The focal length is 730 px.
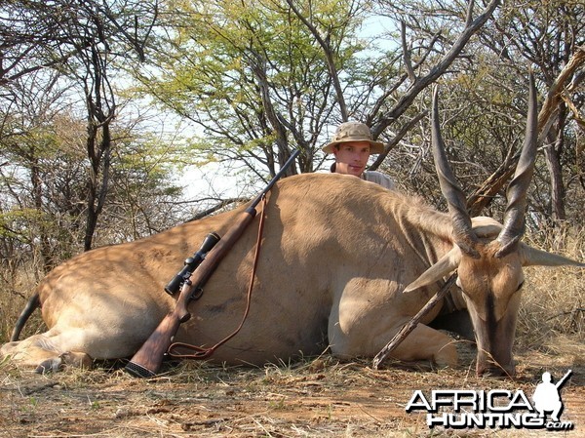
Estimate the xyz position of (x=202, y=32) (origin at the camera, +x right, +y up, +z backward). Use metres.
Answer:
(-1.13, 2.34, -9.15)

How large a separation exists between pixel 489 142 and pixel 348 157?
20.1ft

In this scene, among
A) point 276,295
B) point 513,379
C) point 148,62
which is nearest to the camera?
point 513,379

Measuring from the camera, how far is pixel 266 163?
36.5 ft

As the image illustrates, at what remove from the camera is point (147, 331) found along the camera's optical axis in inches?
187

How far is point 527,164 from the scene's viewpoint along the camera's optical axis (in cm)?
446

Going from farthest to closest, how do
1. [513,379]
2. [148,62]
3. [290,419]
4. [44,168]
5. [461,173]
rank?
1. [461,173]
2. [44,168]
3. [148,62]
4. [513,379]
5. [290,419]

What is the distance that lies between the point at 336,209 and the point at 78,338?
1.92 metres

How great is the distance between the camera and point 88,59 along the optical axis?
22.2 ft

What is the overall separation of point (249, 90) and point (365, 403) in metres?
7.82

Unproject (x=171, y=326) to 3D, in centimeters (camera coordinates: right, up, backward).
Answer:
(-77, -68, -459)

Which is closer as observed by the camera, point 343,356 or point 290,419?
point 290,419

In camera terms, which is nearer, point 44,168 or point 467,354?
point 467,354

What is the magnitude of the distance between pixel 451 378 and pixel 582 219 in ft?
23.4

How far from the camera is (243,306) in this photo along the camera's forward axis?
4859 millimetres

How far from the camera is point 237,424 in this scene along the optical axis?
3174 millimetres

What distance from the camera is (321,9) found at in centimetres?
998

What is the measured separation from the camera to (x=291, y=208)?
517 cm

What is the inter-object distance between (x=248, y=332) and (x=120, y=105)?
4.16m

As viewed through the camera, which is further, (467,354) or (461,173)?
(461,173)

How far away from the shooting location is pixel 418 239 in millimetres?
4980

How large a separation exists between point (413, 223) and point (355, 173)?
173 centimetres

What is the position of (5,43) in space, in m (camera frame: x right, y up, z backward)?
(-2.40, 1.47, -6.09)
